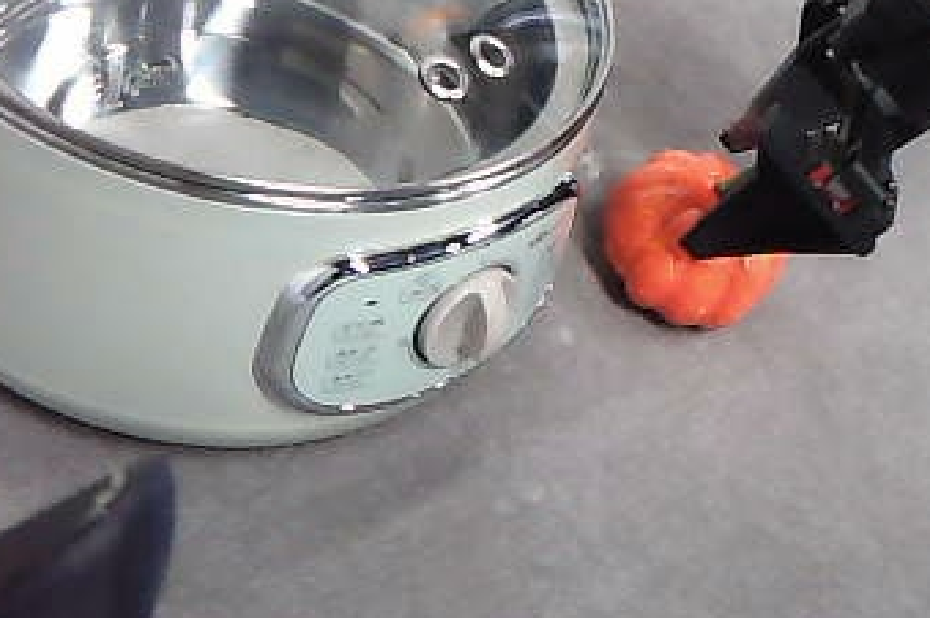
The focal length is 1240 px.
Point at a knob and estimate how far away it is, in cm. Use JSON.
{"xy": [463, 326], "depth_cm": 40.5}
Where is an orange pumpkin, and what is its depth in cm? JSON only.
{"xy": [666, 195], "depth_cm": 53.8}
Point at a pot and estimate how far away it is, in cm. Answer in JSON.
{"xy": [228, 61], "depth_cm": 52.3}
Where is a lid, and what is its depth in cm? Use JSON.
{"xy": [392, 34], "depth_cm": 51.3}
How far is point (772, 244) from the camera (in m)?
0.509
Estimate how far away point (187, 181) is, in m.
0.334
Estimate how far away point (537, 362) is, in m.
0.511
